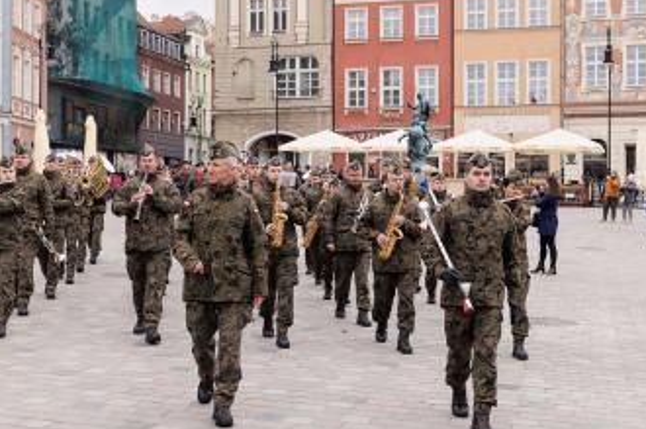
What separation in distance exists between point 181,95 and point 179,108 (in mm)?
1142

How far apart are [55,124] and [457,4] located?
2005 cm

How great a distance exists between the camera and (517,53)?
4828 centimetres

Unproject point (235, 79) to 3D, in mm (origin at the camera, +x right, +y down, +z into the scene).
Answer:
(-4348, -6743, 51585)

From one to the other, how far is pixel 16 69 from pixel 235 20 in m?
11.8

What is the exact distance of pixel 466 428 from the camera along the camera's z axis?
6790 mm

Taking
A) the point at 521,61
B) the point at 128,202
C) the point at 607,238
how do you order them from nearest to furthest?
the point at 128,202 → the point at 607,238 → the point at 521,61

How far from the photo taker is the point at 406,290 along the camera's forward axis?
32.5 feet

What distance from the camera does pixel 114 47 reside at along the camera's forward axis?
2186 inches

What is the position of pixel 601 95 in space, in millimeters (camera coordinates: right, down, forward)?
(12427, -5360, 47562)

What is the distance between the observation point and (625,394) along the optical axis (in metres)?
8.02

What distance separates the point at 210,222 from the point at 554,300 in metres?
7.67

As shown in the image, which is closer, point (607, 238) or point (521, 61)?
point (607, 238)

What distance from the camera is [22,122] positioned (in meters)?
45.1

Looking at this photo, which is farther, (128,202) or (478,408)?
(128,202)

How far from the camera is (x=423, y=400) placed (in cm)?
759

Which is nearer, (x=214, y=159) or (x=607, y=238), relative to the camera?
(x=214, y=159)

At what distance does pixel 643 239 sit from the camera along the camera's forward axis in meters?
25.8

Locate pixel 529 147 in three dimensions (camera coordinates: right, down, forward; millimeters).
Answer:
(6190, -2015, 31890)

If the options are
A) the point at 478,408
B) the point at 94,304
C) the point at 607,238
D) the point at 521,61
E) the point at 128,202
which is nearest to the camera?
the point at 478,408

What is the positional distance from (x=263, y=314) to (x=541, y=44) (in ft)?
131

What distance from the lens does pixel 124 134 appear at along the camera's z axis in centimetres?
5703

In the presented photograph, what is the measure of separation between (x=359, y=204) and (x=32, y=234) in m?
3.51
